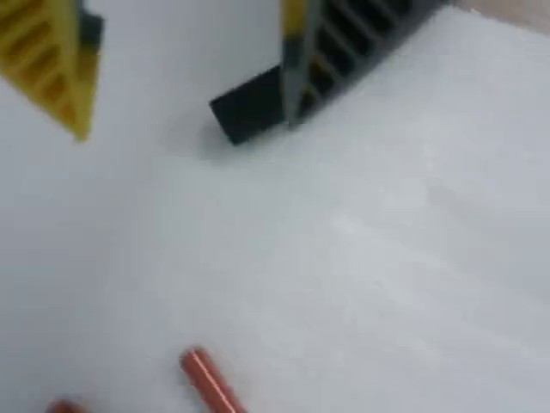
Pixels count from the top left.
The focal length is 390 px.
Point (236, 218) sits 10.6 inches from the camera.
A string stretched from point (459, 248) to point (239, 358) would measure 7.0 inches.
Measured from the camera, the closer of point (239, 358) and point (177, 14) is point (177, 14).
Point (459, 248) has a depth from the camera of 11.3 inches.
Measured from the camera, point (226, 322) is 11.0 inches away.
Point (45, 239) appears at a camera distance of 10.3 inches.
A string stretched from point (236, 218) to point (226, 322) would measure 3.0 inches.
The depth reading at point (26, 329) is 10.6 inches.
